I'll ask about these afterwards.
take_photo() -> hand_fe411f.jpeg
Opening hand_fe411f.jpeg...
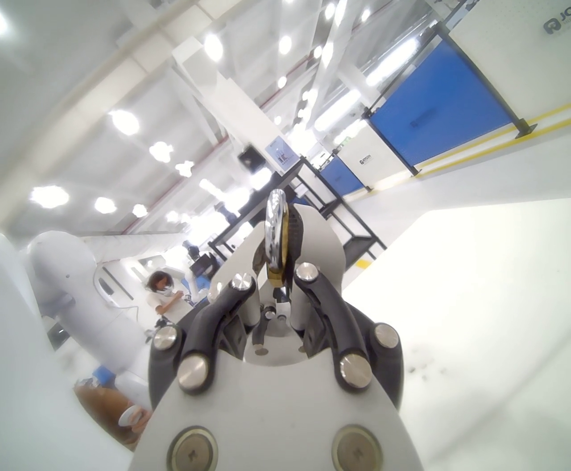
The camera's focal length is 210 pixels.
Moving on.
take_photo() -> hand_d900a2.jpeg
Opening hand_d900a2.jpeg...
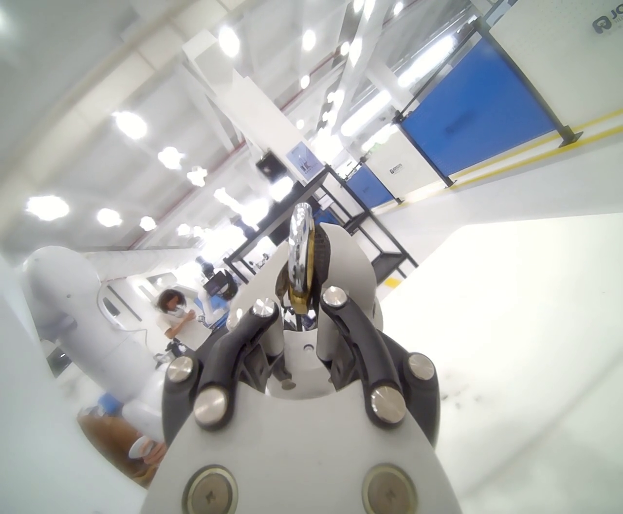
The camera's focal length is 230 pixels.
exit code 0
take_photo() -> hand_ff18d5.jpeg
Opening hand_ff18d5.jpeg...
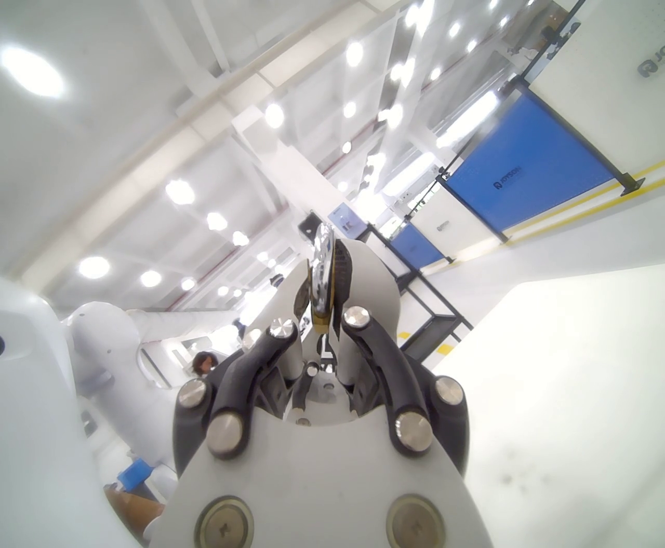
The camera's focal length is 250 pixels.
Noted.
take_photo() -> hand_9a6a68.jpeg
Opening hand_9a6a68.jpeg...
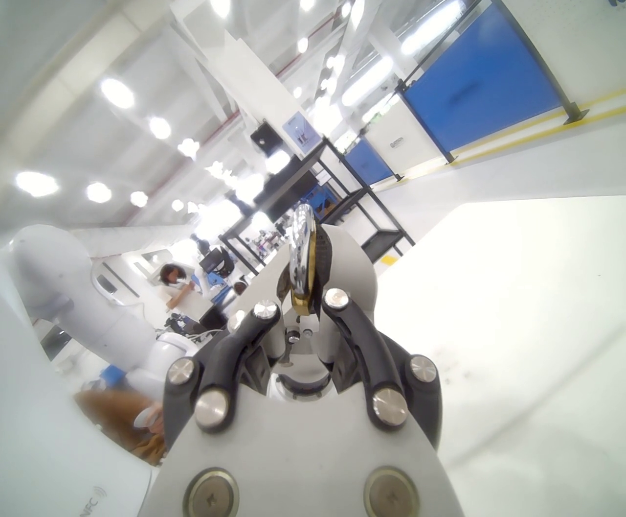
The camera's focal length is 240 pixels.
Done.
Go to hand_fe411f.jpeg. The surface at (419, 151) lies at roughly 2.59 metres from the camera.
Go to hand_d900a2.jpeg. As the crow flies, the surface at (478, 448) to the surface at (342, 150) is 5.88 metres.
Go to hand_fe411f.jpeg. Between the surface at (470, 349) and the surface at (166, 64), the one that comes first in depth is the surface at (470, 349).
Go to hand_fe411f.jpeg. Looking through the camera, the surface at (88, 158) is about 3.08 metres away.
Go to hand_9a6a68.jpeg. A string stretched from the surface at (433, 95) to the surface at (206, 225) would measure 4.86 metres.
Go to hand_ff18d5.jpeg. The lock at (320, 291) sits 0.16 metres from the camera.
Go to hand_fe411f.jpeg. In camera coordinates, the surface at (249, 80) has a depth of 3.98 metres.
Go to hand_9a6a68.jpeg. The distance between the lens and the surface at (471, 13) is 1.75 metres.
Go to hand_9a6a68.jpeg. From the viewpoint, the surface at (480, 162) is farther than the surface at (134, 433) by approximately 1.38 metres.
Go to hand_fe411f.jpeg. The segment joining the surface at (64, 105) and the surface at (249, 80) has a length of 2.86 metres.
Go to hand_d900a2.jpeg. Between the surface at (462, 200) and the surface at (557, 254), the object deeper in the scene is the surface at (462, 200).
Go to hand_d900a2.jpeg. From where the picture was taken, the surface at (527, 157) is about 1.84 metres away.
